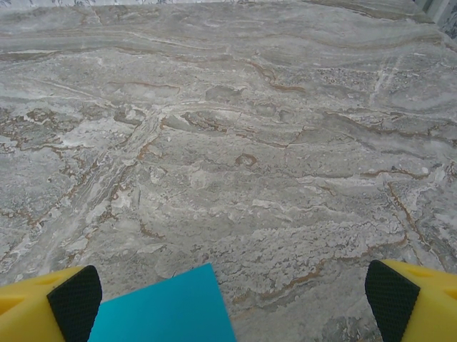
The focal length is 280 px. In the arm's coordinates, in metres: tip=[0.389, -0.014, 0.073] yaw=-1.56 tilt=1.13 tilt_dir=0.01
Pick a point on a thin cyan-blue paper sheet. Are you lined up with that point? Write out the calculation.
Thin cyan-blue paper sheet: at (180, 309)
Going straight down, the gripper lands at: (233, 316)
Gap right in the image ≈ -0.027 m
Gap up in the image ≈ 0.003 m
Image right, in the arm's axes = (cos(yaw), sin(yaw)) = (cos(-1.56), sin(-1.56)) = (0.011, -1.000)
Image up, in the arm's axes = (-sin(yaw), cos(yaw)) = (1.000, 0.011)
Move = gap right × image right + gap up × image up = -0.027 × (0.011, -1.000) + 0.003 × (1.000, 0.011) = (0.003, 0.027) m
New position = tip + move = (0.389, -0.014) + (0.003, 0.027) = (0.392, 0.013) m
Distance to move = √(0.003² + 0.027²) = 0.027 m
Lined up (within 0.02 m)? 0.027 ≥ 0.02, so no
